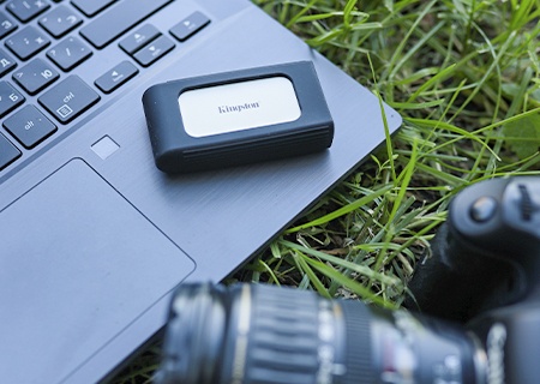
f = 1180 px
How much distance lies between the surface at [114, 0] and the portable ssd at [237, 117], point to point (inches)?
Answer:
3.2
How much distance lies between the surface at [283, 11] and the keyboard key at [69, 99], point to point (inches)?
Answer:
4.6
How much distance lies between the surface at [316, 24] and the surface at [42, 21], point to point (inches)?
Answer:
4.9
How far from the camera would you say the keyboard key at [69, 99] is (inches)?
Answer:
18.6
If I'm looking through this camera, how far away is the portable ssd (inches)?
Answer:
18.3
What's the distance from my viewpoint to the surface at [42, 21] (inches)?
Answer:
19.3
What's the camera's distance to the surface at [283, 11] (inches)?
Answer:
21.1
